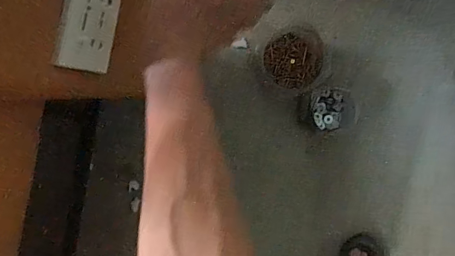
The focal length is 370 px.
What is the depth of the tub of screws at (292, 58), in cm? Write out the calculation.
Opposite edges: (296, 26), (296, 90)
Actual size ~ 13.2 cm
Apparent size = 90 - 26 = 64 px
Depth = focal length * actual size / apparent size = 370 * 13.2 / 64 = 76.3 cm
